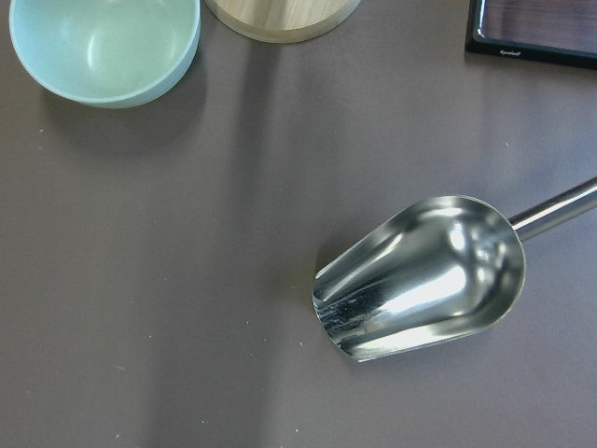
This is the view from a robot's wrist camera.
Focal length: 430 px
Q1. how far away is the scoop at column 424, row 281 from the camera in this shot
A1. That's 30.6 centimeters.

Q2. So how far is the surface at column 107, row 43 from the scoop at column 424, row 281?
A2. It comes to 31.1 centimeters.

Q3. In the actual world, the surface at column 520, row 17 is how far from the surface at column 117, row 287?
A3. It comes to 38.1 centimeters.

